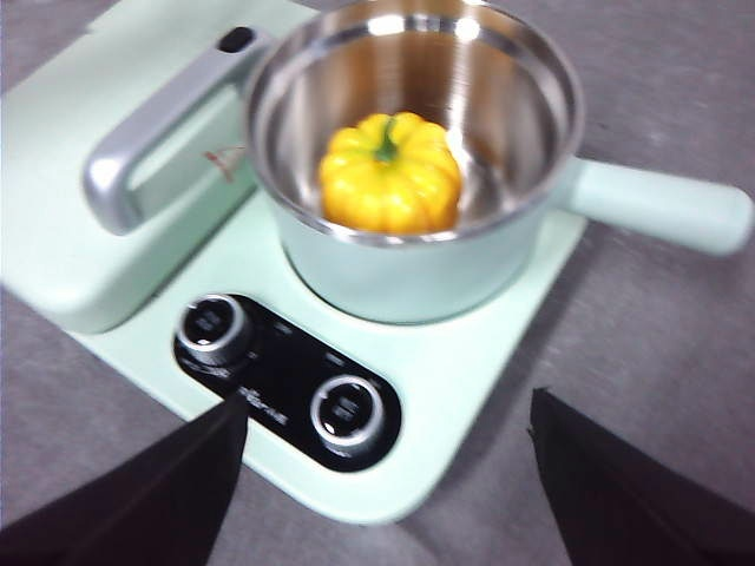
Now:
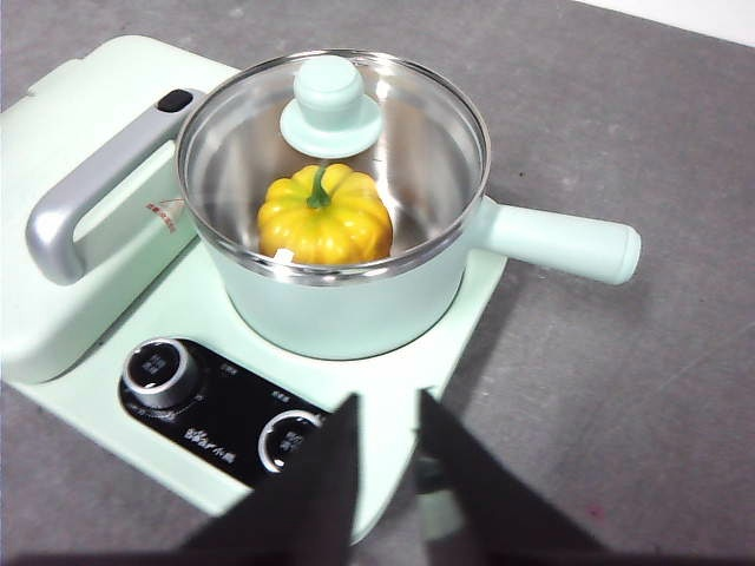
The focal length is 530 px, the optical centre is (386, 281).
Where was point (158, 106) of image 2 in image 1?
[219, 46]
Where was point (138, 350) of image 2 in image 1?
[192, 306]
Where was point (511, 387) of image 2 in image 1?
[579, 360]
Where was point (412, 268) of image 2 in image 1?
[486, 232]
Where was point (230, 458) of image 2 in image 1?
[282, 419]
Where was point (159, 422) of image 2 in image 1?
[212, 379]
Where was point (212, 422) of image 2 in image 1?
[265, 382]
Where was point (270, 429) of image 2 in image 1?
[324, 395]
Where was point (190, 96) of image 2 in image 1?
[253, 34]
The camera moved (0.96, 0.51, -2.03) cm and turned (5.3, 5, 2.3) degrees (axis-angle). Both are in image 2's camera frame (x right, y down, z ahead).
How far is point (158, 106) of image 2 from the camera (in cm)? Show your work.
In image 1: (219, 46)
Lens distortion: small
Corrected for the turn = (219, 46) rotated by (-5.3, -5, -2.3) degrees = (165, 104)
Disparity in x = 165 − 158 = 7 px, too small to triangulate
Estimated depth ≈ 31.4 cm
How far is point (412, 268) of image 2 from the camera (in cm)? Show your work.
In image 1: (486, 232)
Lens distortion: small
Corrected for the turn = (486, 232) rotated by (-5.3, -5, -2.3) degrees = (437, 279)
Disparity in x = 437 − 412 = 25 px
Pixels from centre = 437 − 386 = 51 px
Depth = (focal length × move right − pixels from centre × move ahead) ÷ disparity = (530 × 0.96 − 51 × (-2.03)) ÷ 25 = (508.8 − (-103.53)) ÷ 25 = 612.33 ÷ 25 = 24.5 cm
